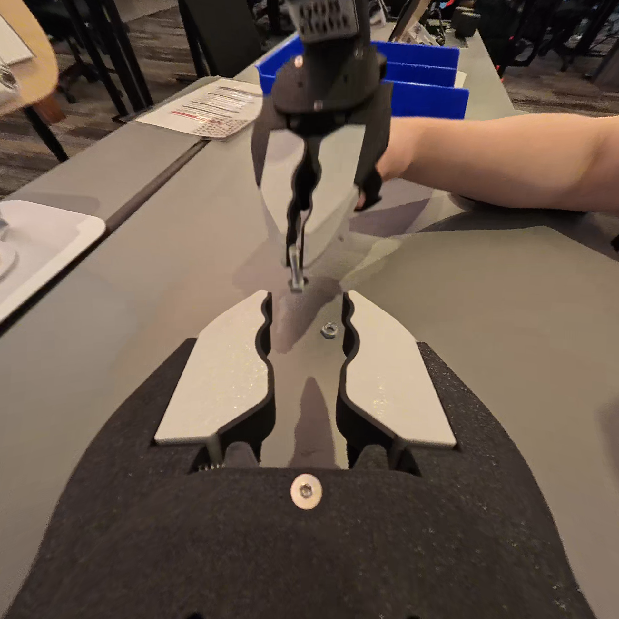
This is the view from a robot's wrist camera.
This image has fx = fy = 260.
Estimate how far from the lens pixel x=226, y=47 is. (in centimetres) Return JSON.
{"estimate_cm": 94.8}
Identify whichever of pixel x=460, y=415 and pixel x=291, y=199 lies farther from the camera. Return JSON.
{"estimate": "pixel x=291, y=199"}
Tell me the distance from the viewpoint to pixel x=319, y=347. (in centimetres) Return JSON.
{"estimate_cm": 22.7}
